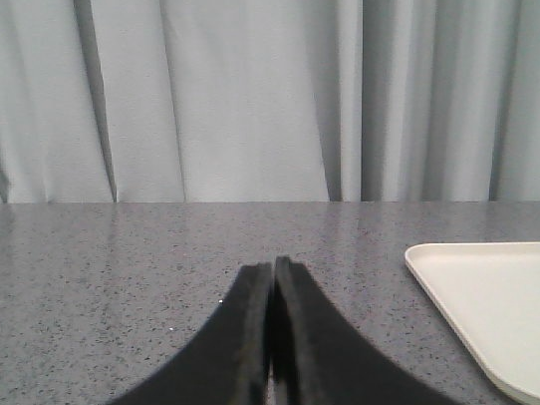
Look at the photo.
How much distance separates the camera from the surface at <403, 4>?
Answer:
582 millimeters.
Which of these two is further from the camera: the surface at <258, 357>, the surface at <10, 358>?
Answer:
The surface at <10, 358>.
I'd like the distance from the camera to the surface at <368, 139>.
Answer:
651 millimeters.
